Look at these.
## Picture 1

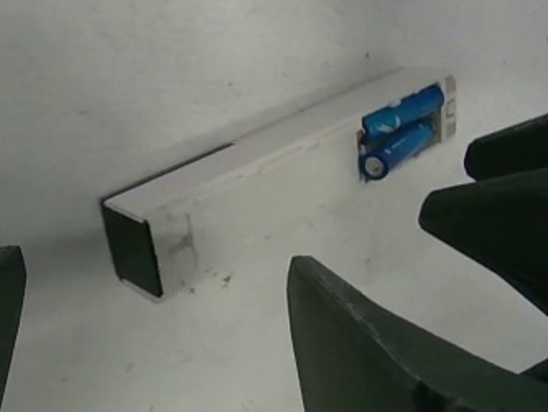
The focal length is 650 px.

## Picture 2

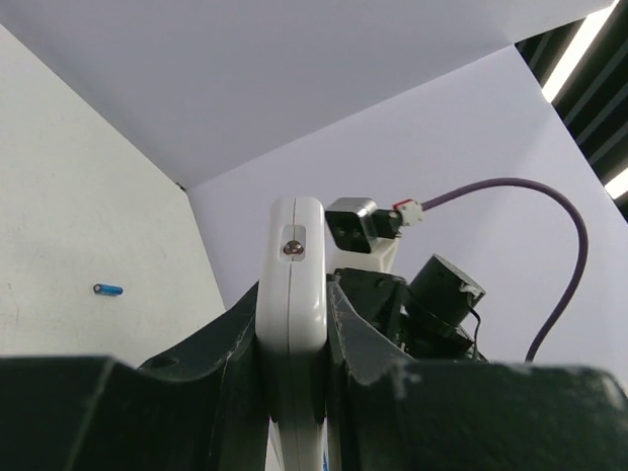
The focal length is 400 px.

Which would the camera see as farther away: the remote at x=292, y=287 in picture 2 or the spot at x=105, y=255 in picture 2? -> the spot at x=105, y=255 in picture 2
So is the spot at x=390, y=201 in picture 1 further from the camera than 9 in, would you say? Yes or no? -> yes
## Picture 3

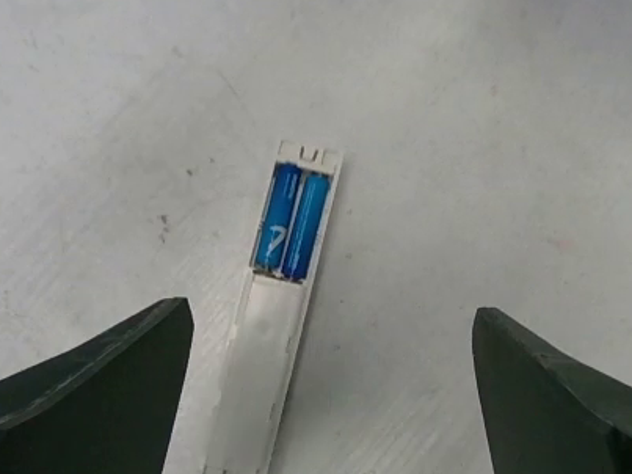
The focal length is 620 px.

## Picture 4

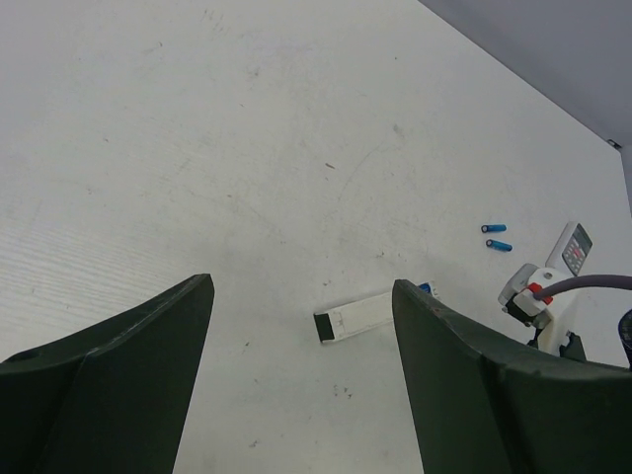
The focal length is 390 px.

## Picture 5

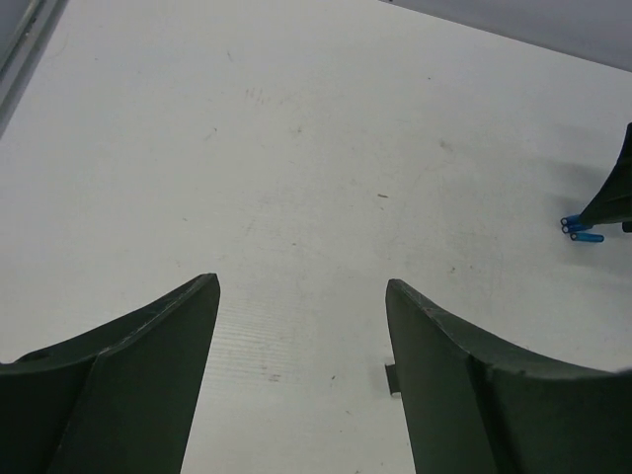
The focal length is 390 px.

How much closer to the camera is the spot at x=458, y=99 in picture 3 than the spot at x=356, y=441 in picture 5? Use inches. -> 1.9 in
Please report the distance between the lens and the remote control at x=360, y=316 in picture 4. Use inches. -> around 14.7 in
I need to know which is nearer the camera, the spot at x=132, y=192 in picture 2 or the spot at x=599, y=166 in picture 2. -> the spot at x=132, y=192 in picture 2
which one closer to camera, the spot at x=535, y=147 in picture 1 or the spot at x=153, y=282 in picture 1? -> the spot at x=153, y=282 in picture 1
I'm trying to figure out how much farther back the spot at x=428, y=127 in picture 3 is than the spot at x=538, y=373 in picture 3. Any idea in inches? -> around 7.4 in
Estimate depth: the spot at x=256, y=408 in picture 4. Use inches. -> around 12.7 in
